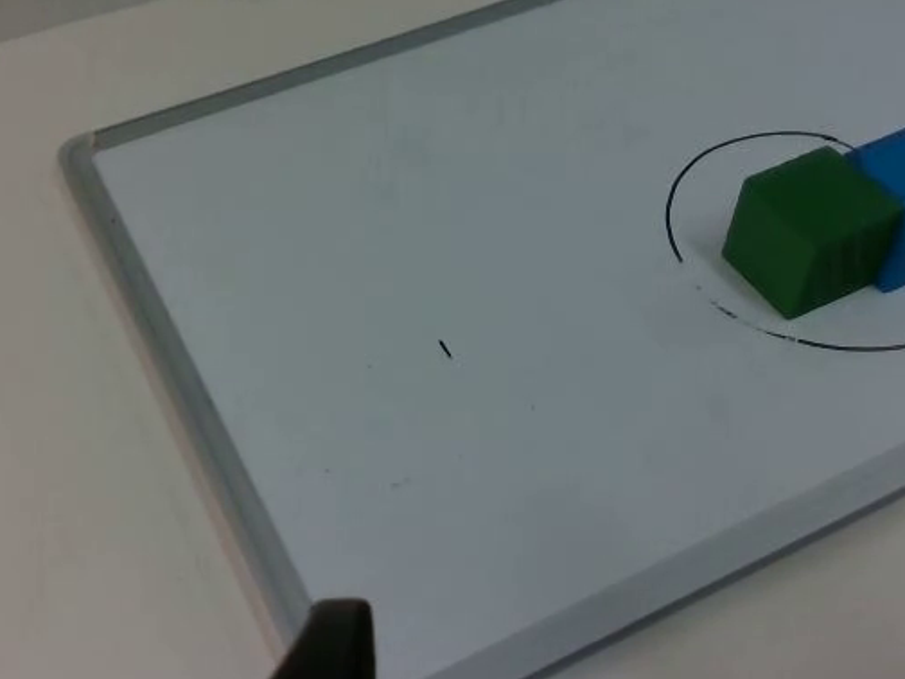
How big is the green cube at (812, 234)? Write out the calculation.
Physical size ≈ 7.5 cm
Edge pixels: (749, 180), (869, 283)
Size in pixels = sqrt((869 - 749)^2 + (283 - 180)^2) = 158 px
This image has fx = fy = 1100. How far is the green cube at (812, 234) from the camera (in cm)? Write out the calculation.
Distance from the camera = focal length * physical size / size in pixels = 1100 * 7.5 / 158 = 52.2 cm
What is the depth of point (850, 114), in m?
0.607
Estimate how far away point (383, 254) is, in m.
0.552
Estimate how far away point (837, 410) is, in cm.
47.7
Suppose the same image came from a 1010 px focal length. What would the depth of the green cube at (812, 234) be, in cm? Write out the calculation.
Distance from the camera = focal length * physical size / size in pixels = 1010 * 7.5 / 158 = 47.9 cm
